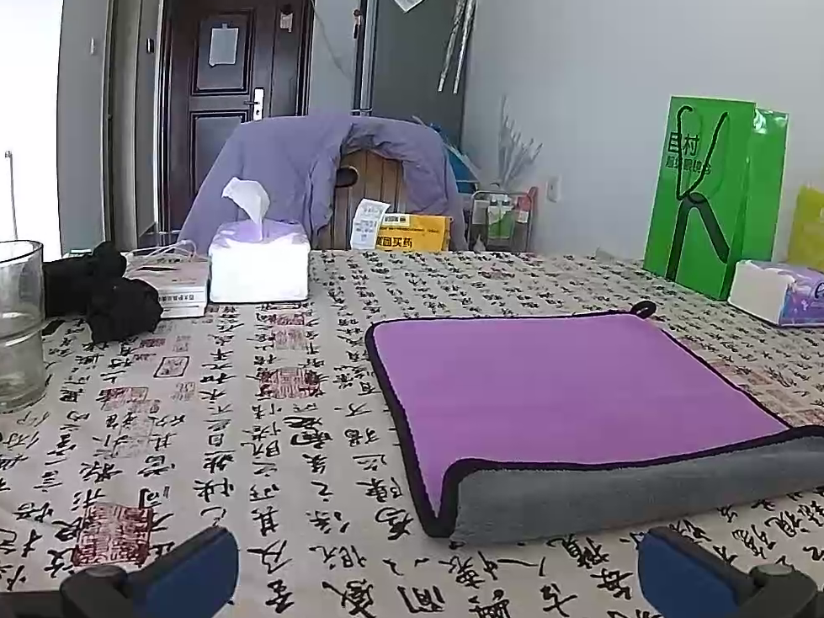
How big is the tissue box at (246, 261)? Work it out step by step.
Real size ≈ 10.0 cm
Edges: (209, 261), (308, 261)
Apparent size = 308 - 209 = 99 px
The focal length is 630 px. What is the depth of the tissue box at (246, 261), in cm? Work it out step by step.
Depth = focal length · real size / apparent size = 630 · 10.0 / 99 = 63.6 cm
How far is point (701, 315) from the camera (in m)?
0.71
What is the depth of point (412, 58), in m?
3.02
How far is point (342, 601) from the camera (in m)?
0.25
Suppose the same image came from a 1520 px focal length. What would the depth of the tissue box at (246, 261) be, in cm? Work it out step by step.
Depth = focal length · real size / apparent size = 1520 · 10.0 / 99 = 153.5 cm
